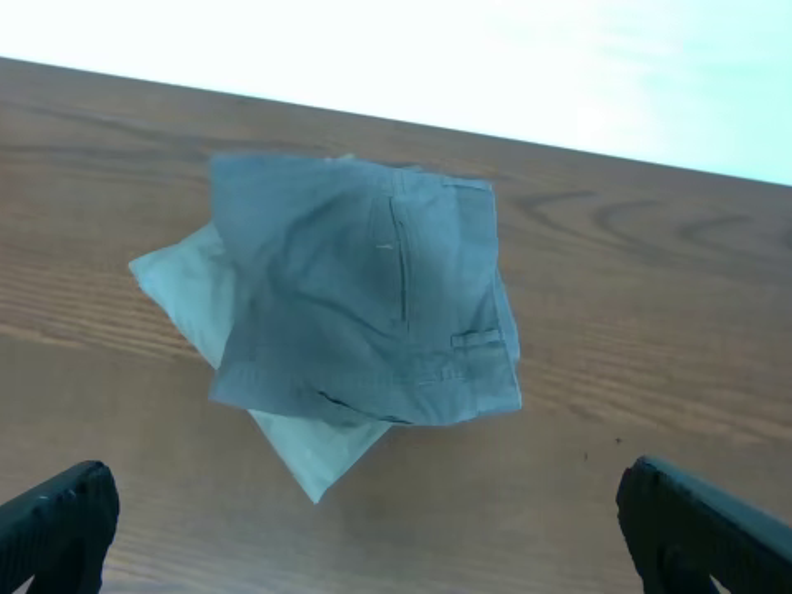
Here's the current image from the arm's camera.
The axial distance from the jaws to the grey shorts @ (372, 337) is 303 mm.
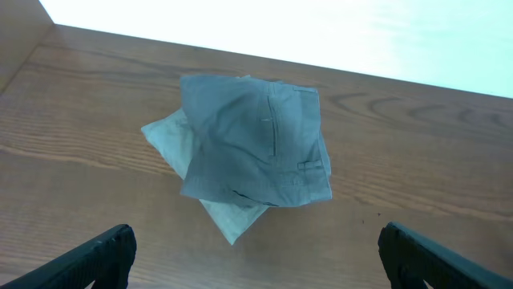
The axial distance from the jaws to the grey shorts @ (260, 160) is 312 mm.
